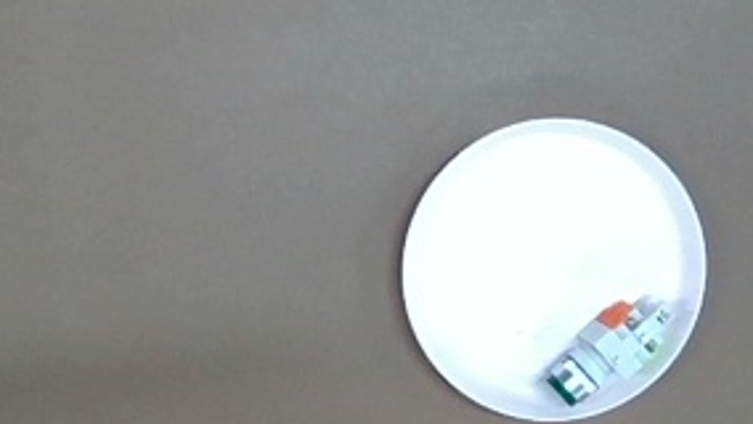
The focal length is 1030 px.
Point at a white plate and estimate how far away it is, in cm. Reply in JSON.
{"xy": [558, 221], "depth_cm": 63.0}
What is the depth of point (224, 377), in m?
0.646
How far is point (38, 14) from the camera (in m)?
0.625
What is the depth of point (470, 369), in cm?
63.7
